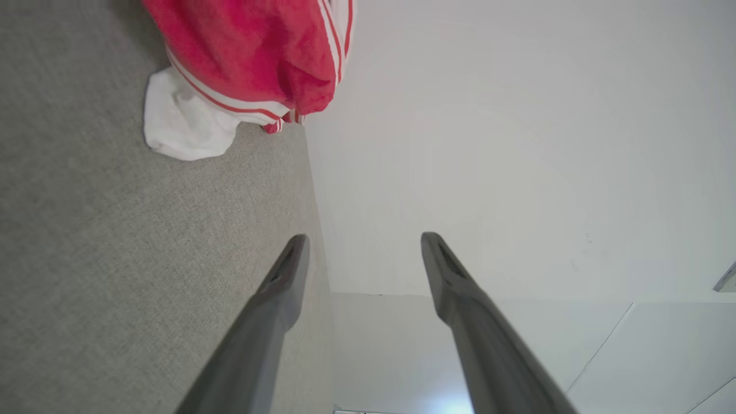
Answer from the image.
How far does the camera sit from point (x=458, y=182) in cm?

61.8 cm

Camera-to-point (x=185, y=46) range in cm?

11.5 cm

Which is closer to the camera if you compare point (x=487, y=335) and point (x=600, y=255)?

point (x=487, y=335)

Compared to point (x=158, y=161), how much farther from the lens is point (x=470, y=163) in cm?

44.2 cm

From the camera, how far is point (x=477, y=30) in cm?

45.9 cm

